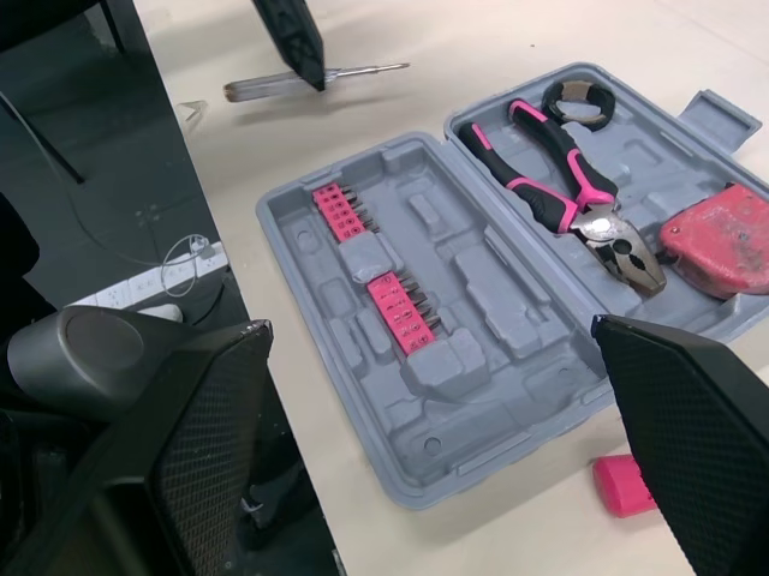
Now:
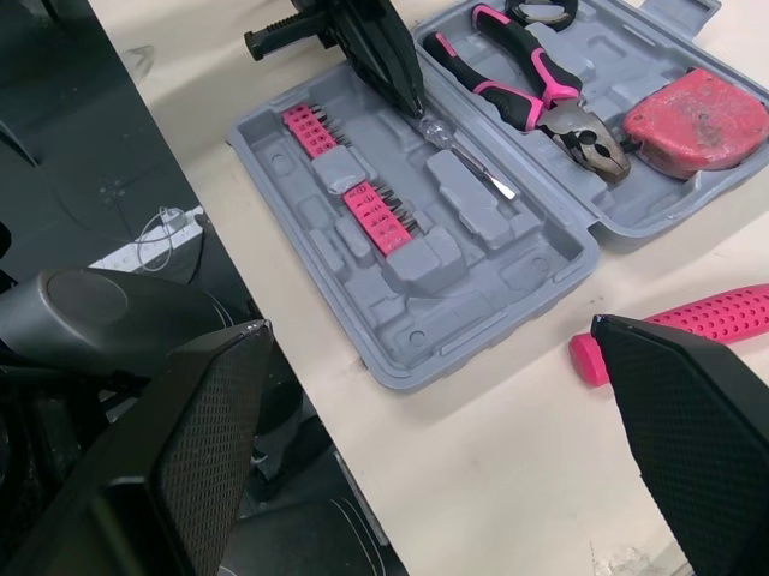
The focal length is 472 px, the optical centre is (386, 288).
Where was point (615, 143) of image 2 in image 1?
[651, 255]
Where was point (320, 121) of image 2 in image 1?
[349, 203]
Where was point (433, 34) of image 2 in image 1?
[468, 124]
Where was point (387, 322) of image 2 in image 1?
[402, 426]
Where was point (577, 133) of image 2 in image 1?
[611, 241]
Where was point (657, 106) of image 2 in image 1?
[695, 220]
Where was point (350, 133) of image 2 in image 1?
[379, 218]
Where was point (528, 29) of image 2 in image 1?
[564, 128]
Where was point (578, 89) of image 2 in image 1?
[613, 194]
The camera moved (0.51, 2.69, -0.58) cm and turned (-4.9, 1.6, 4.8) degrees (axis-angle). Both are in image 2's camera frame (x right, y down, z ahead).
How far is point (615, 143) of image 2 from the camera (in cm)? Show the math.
In image 1: (651, 255)
Lens distortion: small
With the camera's turn undone = (651, 255) rotated by (4.9, -1.6, -4.8) degrees = (632, 193)
Shift in y = 193 - 143 = 50 px
Pixels from centre = 193 - 288 = -95 px
Depth = (focal length * move down - pixels from centre * move ahead) / shift = (472 * 2.69 - (-95) * (-0.58)) / 50 = (1269.68 - 55.1) / 50 = 1214.58 / 50 = 24.3 cm
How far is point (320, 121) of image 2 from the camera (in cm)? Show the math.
In image 1: (349, 203)
Lens distortion: small
With the camera's turn undone = (349, 203) rotated by (4.9, -1.6, -4.8) degrees = (326, 164)
Shift in y = 164 - 121 = 43 px
Pixels from centre = 164 - 288 = -124 px
Depth = (focal length * move down - pixels from centre * move ahead) / shift = (472 * 2.69 - (-124) * (-0.58)) / 43 = (1269.68 - 71.92) / 43 = 1197.76 / 43 = 27.9 cm
